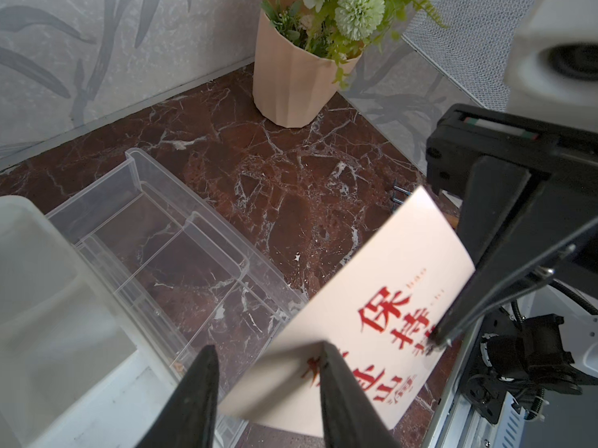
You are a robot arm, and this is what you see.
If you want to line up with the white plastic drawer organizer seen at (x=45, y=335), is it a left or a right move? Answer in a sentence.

Aligning the TCP with the white plastic drawer organizer seen at (x=45, y=335) requires a shift to the left.

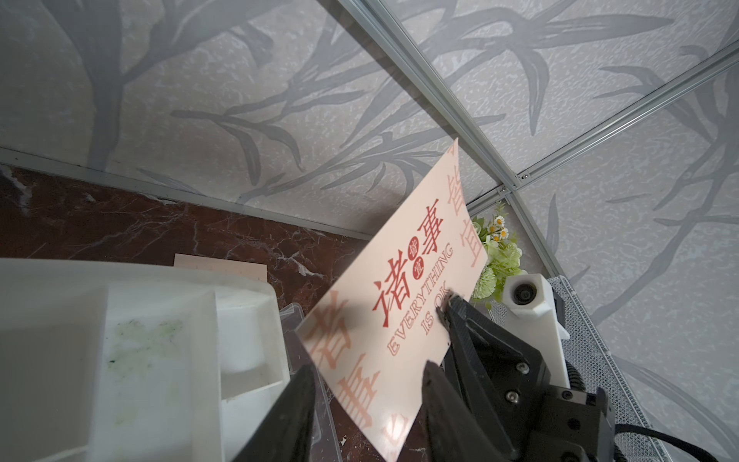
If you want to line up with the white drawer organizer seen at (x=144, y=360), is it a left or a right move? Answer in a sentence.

Aligning the TCP with the white drawer organizer seen at (x=144, y=360) requires a shift to the left.

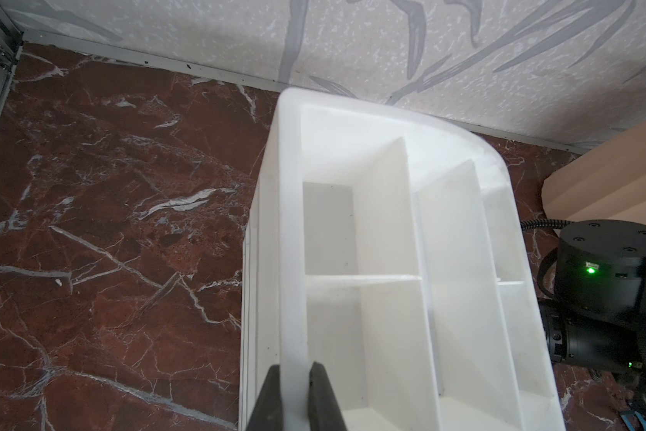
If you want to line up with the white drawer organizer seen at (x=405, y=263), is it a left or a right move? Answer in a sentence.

Aligning the TCP with the white drawer organizer seen at (x=405, y=263) requires a shift to the right.

